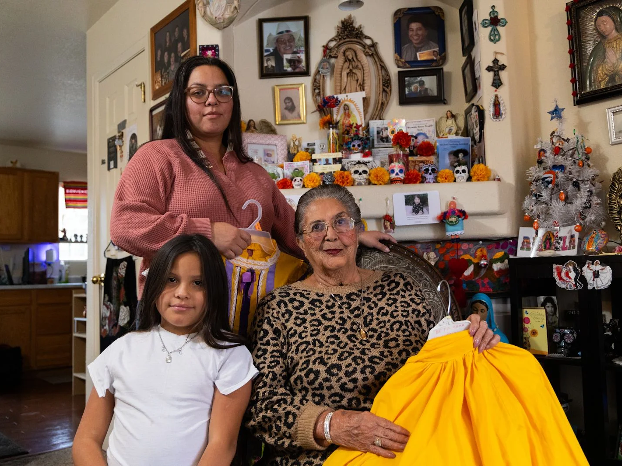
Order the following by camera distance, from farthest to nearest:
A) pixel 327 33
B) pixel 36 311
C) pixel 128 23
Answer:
pixel 36 311 → pixel 128 23 → pixel 327 33

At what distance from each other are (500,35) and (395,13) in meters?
0.69

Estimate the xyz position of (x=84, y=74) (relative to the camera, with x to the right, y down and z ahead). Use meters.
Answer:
(-2.11, -1.48, 5.24)

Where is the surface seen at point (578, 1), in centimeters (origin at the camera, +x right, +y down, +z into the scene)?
(126, -110, 266)

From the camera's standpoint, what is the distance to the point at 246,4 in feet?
10.3

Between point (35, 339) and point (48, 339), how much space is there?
16 cm

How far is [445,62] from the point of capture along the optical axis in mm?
3116

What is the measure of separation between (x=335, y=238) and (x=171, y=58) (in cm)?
220

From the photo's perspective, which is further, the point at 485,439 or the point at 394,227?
the point at 394,227

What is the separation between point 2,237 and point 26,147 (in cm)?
139

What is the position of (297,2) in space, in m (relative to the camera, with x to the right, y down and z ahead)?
(-0.08, -1.33, 3.26)

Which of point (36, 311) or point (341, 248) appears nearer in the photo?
point (341, 248)

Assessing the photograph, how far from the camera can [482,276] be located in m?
2.70

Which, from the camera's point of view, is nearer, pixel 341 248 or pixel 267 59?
pixel 341 248

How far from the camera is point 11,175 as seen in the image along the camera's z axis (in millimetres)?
7197

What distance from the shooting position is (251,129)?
3.14 metres

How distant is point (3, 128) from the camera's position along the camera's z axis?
687cm

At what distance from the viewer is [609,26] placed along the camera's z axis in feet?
8.40

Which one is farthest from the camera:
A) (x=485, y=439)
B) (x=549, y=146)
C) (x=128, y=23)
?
(x=128, y=23)

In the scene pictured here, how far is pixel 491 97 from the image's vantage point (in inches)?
106

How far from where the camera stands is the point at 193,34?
314 cm

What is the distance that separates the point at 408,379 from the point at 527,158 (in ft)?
5.88

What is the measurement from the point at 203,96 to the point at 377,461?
1156 mm
